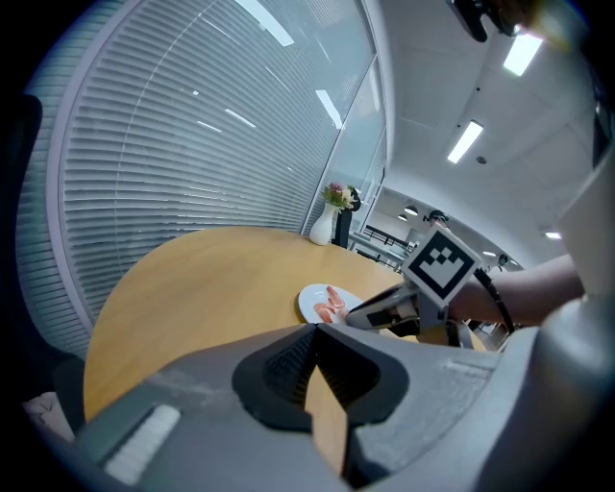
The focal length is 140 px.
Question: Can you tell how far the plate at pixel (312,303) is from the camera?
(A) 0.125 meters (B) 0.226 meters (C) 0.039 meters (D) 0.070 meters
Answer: B

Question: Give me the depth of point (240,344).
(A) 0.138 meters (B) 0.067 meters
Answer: B

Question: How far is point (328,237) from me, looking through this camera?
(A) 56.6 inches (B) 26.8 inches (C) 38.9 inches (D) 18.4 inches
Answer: B

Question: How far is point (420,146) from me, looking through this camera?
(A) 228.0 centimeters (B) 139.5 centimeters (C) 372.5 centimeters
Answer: A

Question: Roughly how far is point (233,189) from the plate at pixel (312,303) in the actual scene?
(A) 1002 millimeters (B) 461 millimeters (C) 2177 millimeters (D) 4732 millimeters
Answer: B

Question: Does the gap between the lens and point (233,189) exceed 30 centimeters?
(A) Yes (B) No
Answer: A

